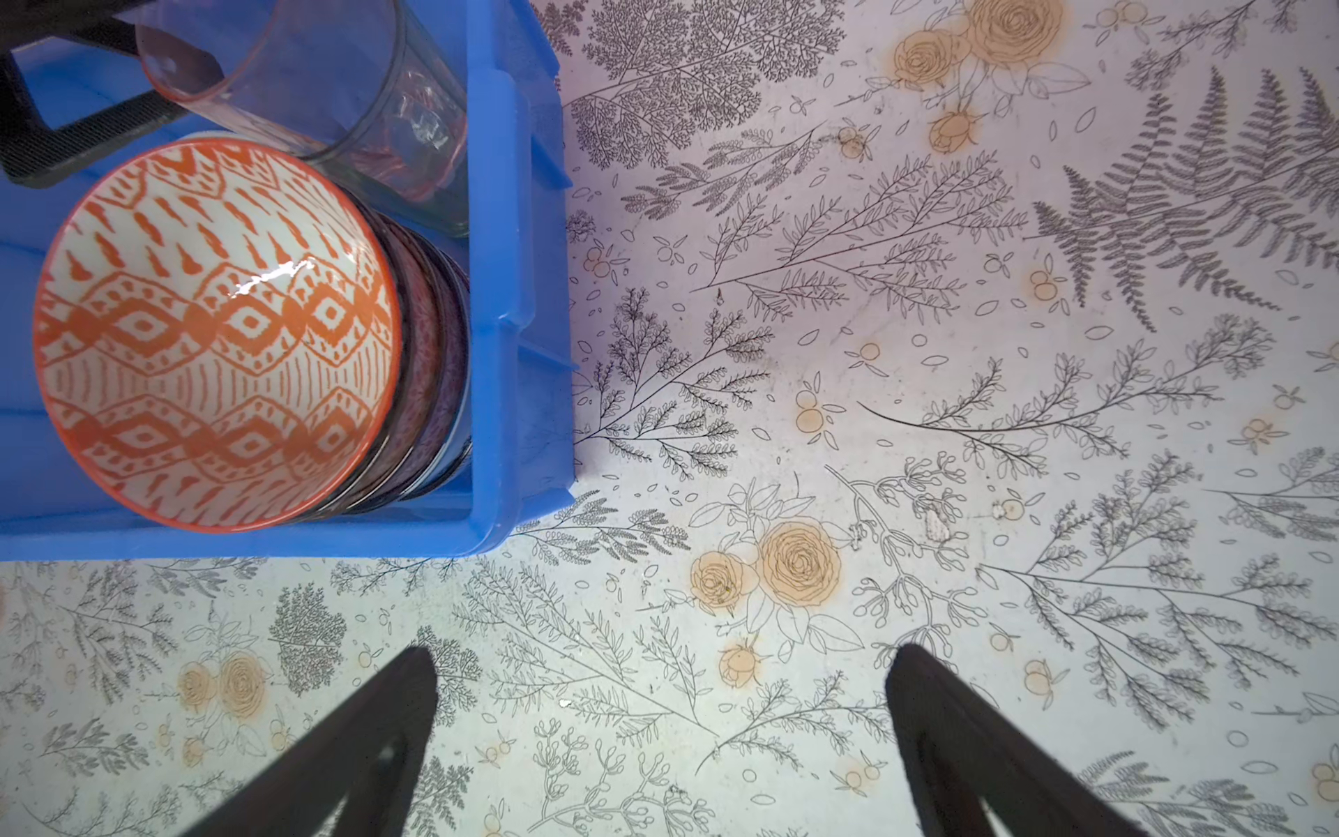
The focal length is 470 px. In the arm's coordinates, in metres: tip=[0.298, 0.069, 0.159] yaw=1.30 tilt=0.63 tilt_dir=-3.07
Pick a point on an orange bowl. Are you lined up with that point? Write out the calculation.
Orange bowl: at (210, 333)
Where the gripper would land, going straight down: (727, 552)
Gap right in the image ≈ -0.192 m
Gap up in the image ≈ 0.090 m
Image right, in the arm's axes = (cos(yaw), sin(yaw)) = (cos(1.30), sin(1.30)) = (0.267, 0.964)
Image up, in the arm's axes = (-sin(yaw), cos(yaw)) = (-0.964, 0.267)
Move = gap right × image right + gap up × image up = -0.192 × (0.267, 0.964) + 0.090 × (-0.964, 0.267) = (-0.138, -0.161) m
New position = tip + move = (0.298, 0.069) + (-0.138, -0.161) = (0.160, -0.092) m
Distance to move = √((-0.138)² + (-0.161)²) = 0.212 m
Lined up (within 0.02 m)? 0.212 ≥ 0.02, so no
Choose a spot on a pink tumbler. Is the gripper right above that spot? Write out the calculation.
Pink tumbler: at (347, 88)
Where the gripper would land, going straight down: (727, 552)
Gap right in the image ≈ -0.129 m
Gap up in the image ≈ 0.175 m
Image right, in the arm's axes = (cos(yaw), sin(yaw)) = (cos(1.30), sin(1.30)) = (0.267, 0.964)
Image up, in the arm's axes = (-sin(yaw), cos(yaw)) = (-0.964, 0.267)
Move = gap right × image right + gap up × image up = -0.129 × (0.267, 0.964) + 0.175 × (-0.964, 0.267) = (-0.203, -0.078) m
New position = tip + move = (0.298, 0.069) + (-0.203, -0.078) = (0.095, -0.009) m
Distance to move = √((-0.203)² + (-0.078)²) = 0.217 m
Lined up (within 0.02 m)? 0.217 ≥ 0.02, so no
